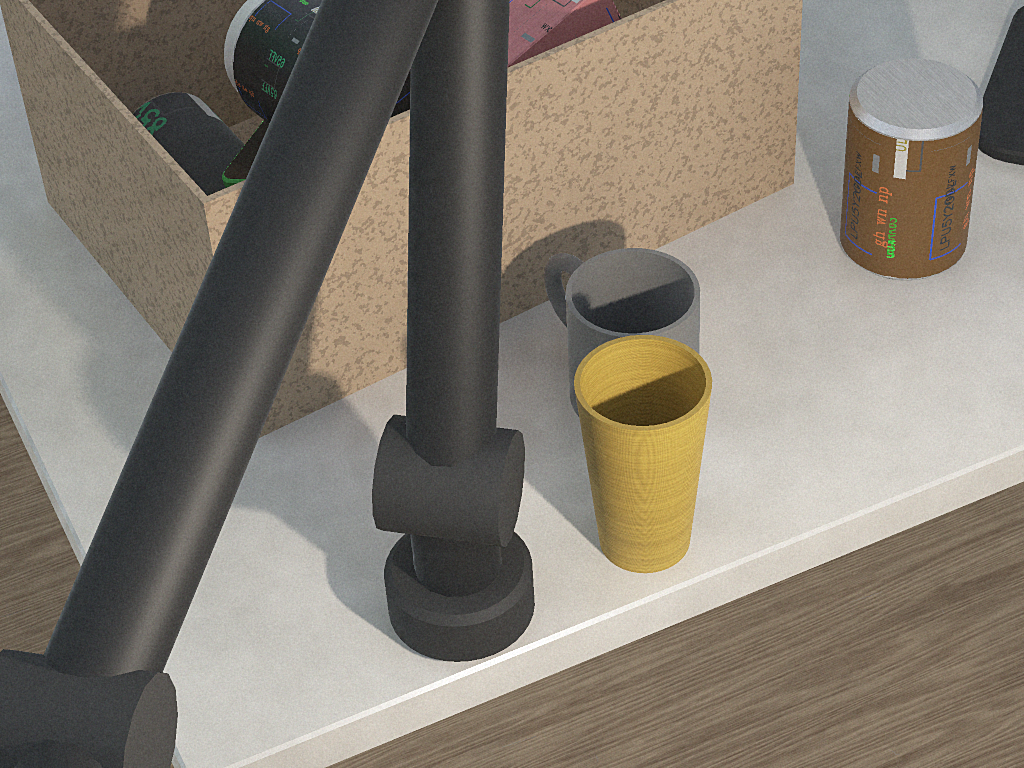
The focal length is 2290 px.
**The can @ (909, 168) width? Tell me briefly.**
It measures about 72 millimetres.

**i wonder if the cup @ (643, 459) is wider than 30 millimetres**
Yes

**What's the depth of the can @ (909, 168) in this frame? Tell me briefly.**
The depth is 1267 millimetres.

**Please tell me the depth of the cup @ (643, 459) as seen from the camera. Tell me briefly.**
It's about 1106 millimetres away.

